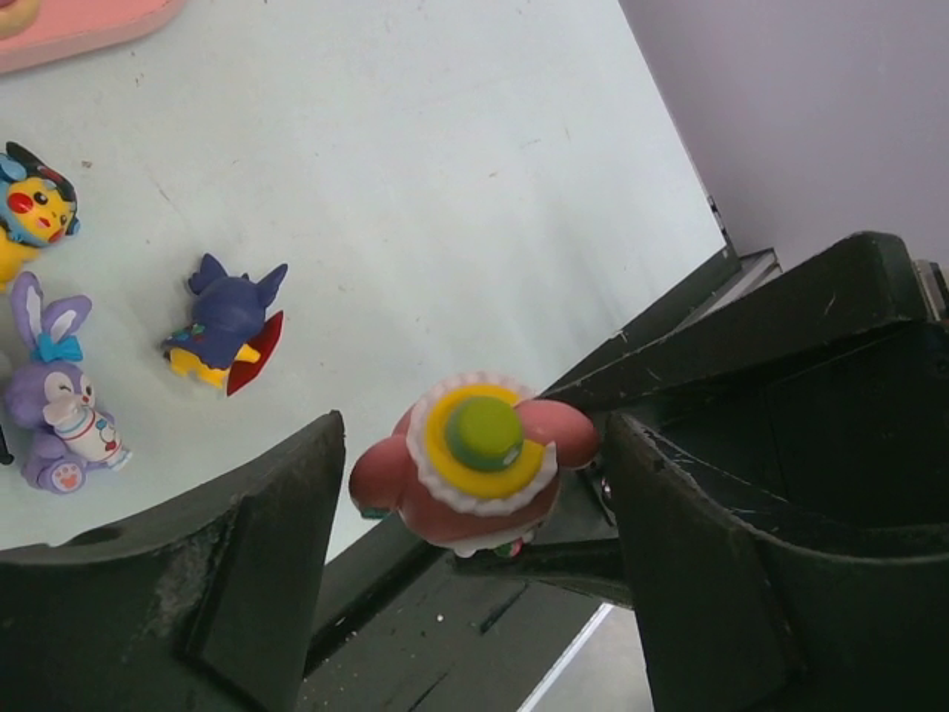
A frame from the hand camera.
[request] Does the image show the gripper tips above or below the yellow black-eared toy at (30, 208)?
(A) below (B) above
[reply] A
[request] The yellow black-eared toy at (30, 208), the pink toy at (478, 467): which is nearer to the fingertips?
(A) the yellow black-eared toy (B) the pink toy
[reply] B
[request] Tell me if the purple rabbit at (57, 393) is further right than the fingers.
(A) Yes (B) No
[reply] B
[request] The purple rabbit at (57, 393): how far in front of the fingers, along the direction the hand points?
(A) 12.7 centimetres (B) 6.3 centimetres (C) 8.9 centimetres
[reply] B
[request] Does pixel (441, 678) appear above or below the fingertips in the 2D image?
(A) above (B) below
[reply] B
